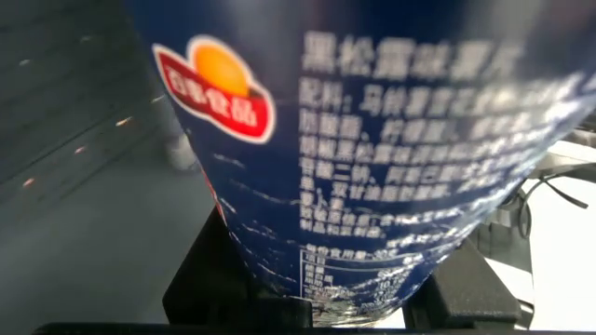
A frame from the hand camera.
larger camera distance pixel [129, 284] or pixel [106, 151]:
Pixel [106, 151]
estimated depth of pixel [66, 157]:
304 mm
depth of pixel [76, 233]:
268 mm
pixel [23, 229] distance from pixel [66, 157]:
78 mm
pixel [140, 196] range from camera:
307 mm
pixel [129, 284] distance from pixel [76, 233]:
72 mm
distance pixel [75, 225] to pixel [106, 151]:
102 mm
